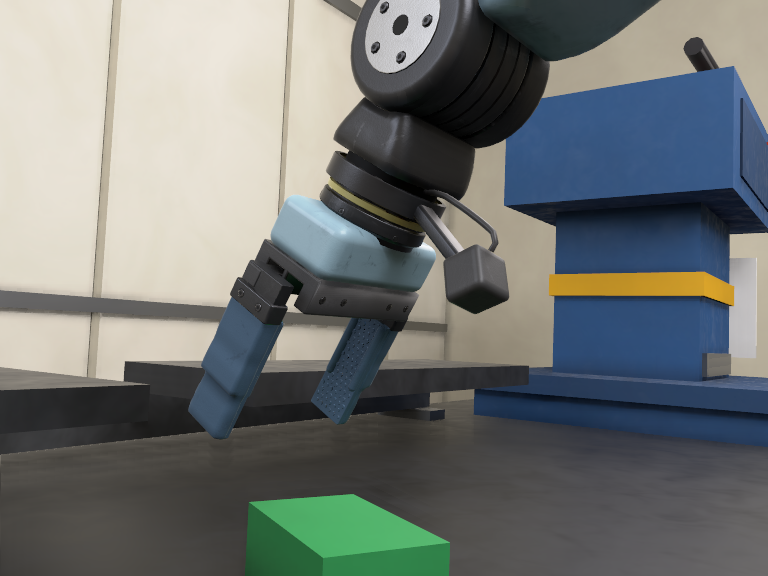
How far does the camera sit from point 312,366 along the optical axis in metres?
0.91

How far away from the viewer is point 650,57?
3003 millimetres

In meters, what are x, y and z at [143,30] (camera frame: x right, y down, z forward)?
(-0.700, -0.749, 2.051)

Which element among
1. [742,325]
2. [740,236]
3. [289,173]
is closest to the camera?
[742,325]

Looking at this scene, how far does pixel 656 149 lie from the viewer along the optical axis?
4.731 ft

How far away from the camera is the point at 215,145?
2.27m

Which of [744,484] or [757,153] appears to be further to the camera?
[757,153]

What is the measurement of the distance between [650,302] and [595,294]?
12.0cm

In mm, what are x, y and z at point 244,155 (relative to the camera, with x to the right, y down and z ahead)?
(-470, -447, 2377)

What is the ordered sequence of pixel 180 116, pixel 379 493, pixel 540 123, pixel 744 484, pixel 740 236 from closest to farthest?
pixel 379 493
pixel 744 484
pixel 540 123
pixel 180 116
pixel 740 236

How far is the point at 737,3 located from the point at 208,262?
231.3 centimetres

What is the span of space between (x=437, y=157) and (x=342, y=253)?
2.81 inches

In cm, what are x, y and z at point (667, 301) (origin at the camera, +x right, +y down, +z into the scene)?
(61.2, 2.9, 152.1)

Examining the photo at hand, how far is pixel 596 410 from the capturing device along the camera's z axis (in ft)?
4.69

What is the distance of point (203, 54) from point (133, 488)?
5.922 feet

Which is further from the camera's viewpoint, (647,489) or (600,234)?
(600,234)

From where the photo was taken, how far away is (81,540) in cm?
54.8

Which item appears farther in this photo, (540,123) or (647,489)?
(540,123)

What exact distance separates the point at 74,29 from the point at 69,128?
0.875ft

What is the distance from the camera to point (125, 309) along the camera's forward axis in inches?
77.97

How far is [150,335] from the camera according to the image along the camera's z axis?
6.778ft

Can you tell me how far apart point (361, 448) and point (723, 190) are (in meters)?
0.89

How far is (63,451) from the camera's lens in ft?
3.03
